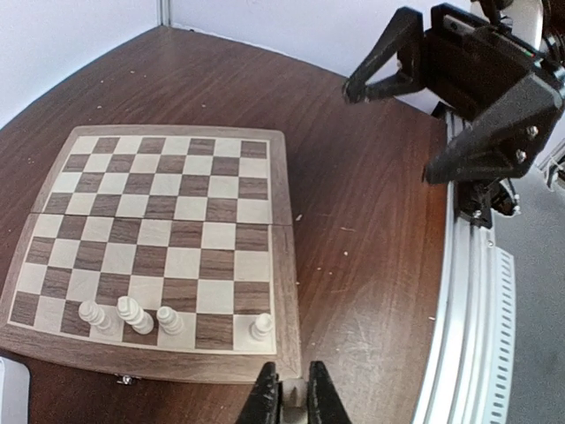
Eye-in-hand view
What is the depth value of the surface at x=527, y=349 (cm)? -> 27.4
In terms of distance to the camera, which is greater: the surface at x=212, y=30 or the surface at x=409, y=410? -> surface at x=212, y=30
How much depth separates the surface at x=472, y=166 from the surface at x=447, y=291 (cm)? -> 16.8
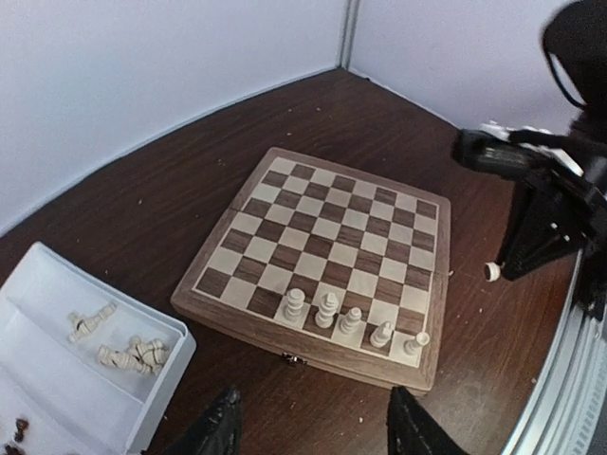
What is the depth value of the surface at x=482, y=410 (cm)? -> 28.6
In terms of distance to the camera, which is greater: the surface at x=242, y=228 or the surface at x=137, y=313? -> surface at x=242, y=228
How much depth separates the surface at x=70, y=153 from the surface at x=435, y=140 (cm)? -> 16.2
